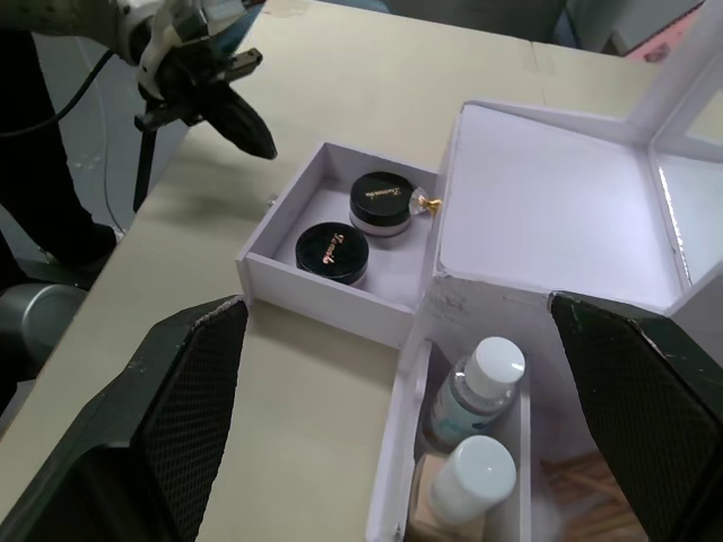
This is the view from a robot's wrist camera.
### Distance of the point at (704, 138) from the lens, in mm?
305 mm

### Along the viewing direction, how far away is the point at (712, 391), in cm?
6.2 cm

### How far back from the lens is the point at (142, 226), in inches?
14.6 in

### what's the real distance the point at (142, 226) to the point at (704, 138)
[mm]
431 mm

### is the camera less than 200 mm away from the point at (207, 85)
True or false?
False

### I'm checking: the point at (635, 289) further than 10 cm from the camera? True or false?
True

